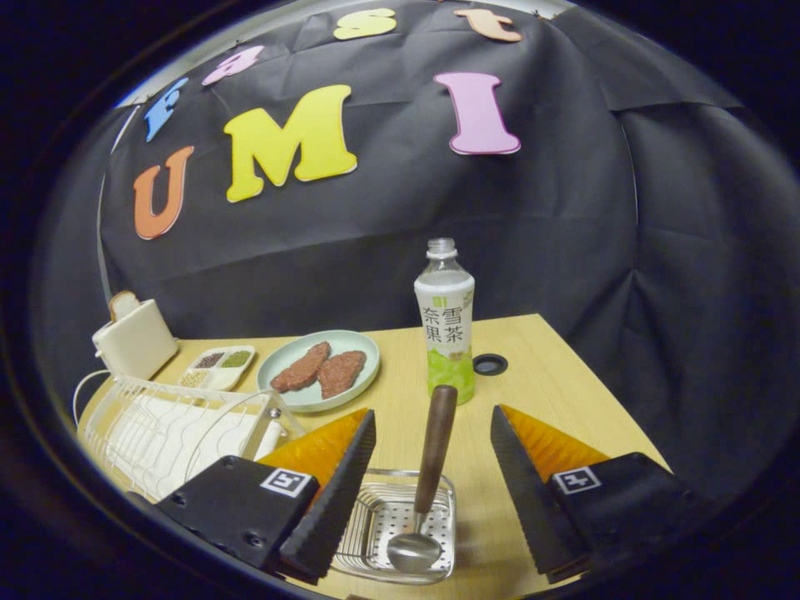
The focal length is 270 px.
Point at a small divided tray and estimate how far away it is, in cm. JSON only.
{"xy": [217, 367], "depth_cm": 36.7}
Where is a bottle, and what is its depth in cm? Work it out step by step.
Position in the image: (443, 286)
Endpoints: (422, 321), (471, 321)
Span in the image = 471 - 422 = 49 px
Actual span ≈ 4.7 cm
Depth = focal length · actual span / span in the image = 270 · 4.7 / 49 = 25.9 cm
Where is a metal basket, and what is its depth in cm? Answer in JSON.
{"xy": [395, 502], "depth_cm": 17.1}
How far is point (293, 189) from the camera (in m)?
0.478
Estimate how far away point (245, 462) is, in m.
0.063
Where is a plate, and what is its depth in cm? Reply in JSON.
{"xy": [283, 357], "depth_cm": 40.3}
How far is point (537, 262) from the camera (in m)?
0.590
